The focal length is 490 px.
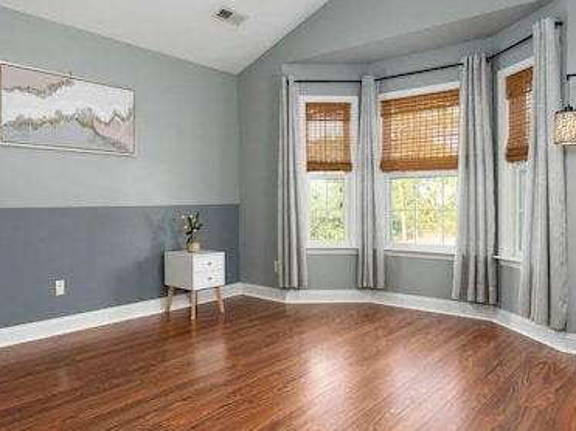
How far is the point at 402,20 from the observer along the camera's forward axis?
459 cm

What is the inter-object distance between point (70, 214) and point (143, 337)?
1193 millimetres

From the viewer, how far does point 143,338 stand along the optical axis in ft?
12.5

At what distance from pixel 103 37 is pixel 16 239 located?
75.8 inches

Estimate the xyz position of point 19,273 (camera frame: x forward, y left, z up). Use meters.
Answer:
(3.54, 2.08, -0.45)

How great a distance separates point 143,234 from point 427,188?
2.83 metres

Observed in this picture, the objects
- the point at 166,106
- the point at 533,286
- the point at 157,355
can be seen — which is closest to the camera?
the point at 157,355

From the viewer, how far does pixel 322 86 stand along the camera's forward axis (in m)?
5.36

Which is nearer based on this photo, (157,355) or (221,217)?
(157,355)

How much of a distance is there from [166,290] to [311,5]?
3143 millimetres

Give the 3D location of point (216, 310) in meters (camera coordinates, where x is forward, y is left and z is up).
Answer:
(4.87, 0.73, -0.96)

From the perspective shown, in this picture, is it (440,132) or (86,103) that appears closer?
(86,103)

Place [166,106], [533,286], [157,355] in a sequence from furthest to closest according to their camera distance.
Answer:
[166,106] → [533,286] → [157,355]

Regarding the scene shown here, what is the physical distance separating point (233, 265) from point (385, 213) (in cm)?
175

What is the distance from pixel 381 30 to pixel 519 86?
49.1 inches

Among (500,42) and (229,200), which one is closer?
(500,42)

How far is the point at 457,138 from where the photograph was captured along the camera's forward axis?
4881 mm

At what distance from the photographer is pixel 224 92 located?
5480 millimetres

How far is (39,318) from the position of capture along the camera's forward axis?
3.67 m

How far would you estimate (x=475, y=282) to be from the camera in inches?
184

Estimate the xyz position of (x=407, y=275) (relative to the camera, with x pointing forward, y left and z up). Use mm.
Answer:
(5203, -1161, -602)

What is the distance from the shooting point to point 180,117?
4.95 metres

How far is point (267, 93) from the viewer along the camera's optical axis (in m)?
5.41
